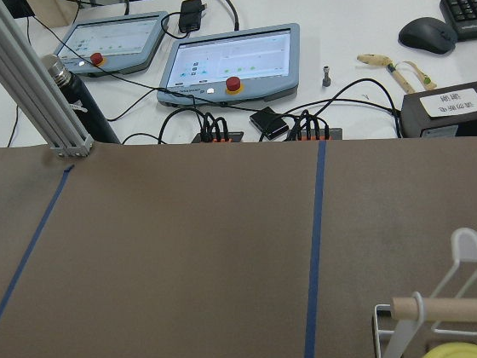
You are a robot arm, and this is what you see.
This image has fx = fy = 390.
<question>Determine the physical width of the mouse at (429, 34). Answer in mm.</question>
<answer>64 millimetres</answer>
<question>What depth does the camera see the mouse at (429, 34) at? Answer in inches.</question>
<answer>30 inches</answer>
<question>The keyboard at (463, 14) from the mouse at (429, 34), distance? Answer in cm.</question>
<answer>10 centimetres</answer>
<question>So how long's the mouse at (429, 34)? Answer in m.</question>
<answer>0.10 metres</answer>
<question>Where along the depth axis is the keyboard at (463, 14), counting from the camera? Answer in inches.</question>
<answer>31 inches</answer>
